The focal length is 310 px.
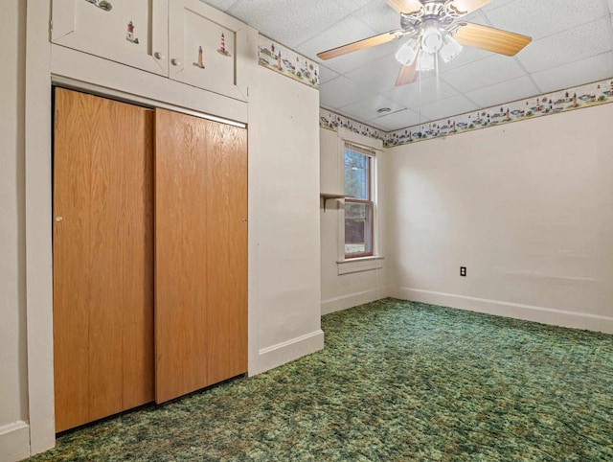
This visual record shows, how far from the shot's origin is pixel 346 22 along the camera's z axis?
7.29 feet

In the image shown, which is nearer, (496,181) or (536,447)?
(536,447)

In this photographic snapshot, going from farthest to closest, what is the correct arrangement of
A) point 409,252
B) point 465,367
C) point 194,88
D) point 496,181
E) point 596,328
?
point 409,252 > point 496,181 > point 596,328 > point 465,367 > point 194,88

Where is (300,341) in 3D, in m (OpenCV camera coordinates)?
(-0.05, 0.92, 2.59)

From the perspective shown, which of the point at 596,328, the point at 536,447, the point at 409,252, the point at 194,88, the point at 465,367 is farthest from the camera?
the point at 409,252

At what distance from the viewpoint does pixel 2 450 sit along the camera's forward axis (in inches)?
55.0

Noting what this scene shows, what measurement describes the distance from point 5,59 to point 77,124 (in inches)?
13.7

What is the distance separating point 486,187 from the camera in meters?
3.90

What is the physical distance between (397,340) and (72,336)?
2.53m

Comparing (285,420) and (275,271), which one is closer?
(285,420)

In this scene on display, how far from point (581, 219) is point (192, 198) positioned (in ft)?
12.6

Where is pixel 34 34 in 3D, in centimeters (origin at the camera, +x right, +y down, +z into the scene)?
(-128, -92, 147)

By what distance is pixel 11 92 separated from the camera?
1.43 meters

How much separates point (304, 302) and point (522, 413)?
1592 millimetres

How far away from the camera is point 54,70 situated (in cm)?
152

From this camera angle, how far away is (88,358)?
166 cm

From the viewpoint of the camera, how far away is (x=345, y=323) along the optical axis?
138 inches

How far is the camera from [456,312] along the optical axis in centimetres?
390

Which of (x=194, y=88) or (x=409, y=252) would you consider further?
(x=409, y=252)

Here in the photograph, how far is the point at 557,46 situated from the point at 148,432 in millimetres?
3926

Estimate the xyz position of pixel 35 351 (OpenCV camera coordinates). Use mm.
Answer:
(-1291, 573, 1489)

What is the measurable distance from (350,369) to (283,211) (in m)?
1.32

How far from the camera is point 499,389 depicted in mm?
2074
